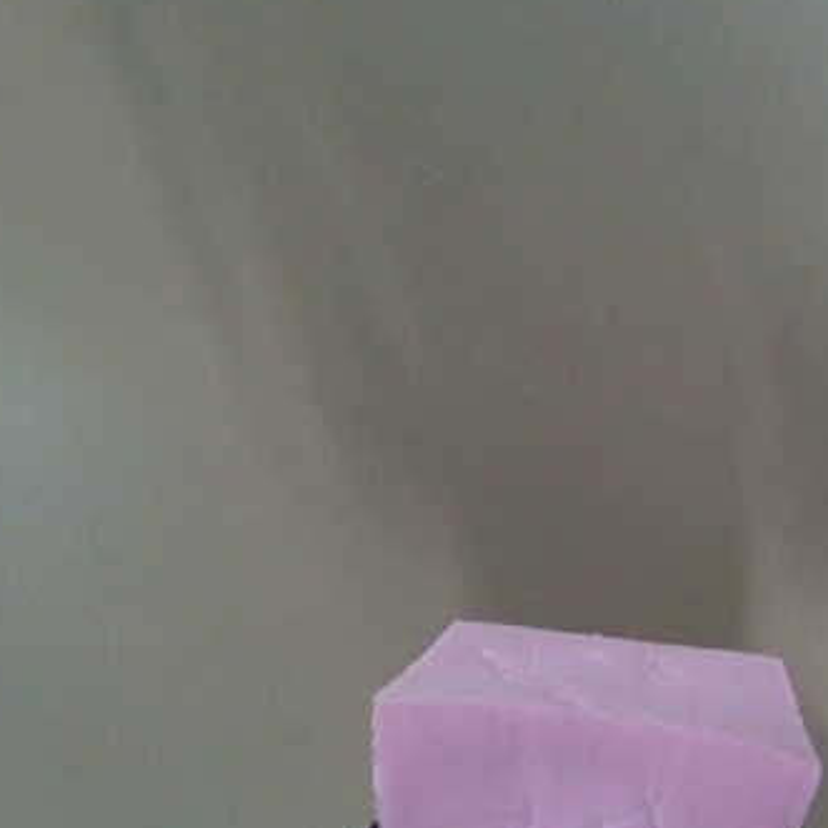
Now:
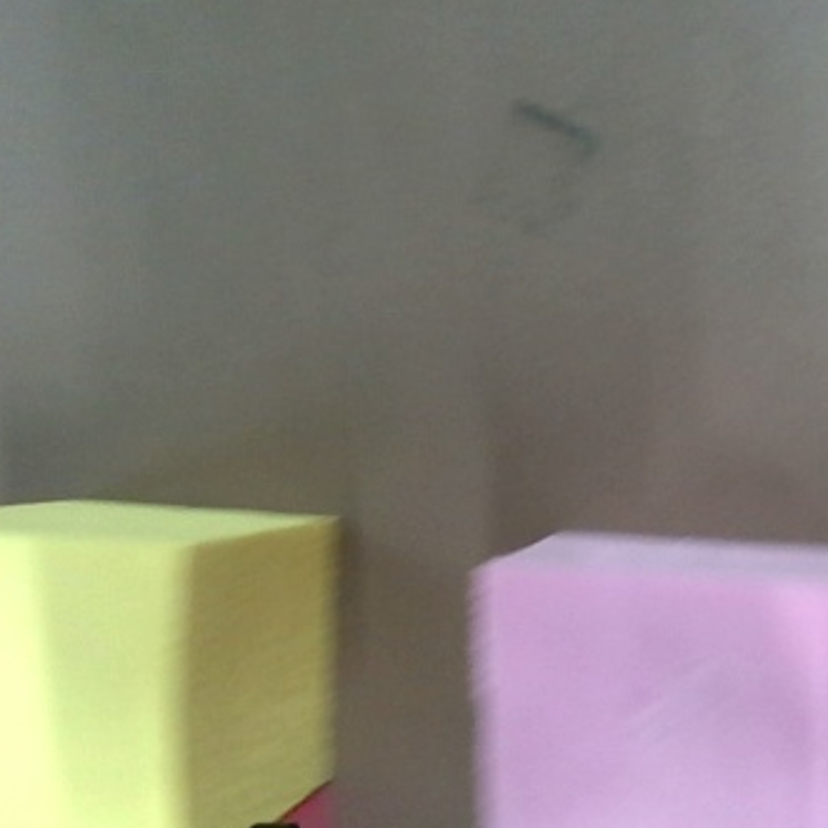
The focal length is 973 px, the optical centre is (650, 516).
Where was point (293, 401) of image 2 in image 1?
out of view
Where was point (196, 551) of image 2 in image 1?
out of view
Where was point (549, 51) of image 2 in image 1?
out of view
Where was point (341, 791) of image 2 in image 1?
out of view
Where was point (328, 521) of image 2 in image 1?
out of view
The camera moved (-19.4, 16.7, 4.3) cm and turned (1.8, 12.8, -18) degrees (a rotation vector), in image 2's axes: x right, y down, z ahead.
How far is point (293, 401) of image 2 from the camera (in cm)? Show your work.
Match in image 1: out of view, so can't triangulate
Depth by eye: about 21.3 cm
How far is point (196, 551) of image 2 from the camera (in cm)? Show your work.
Match in image 1: out of view, so can't triangulate
Depth by eye: about 16.0 cm
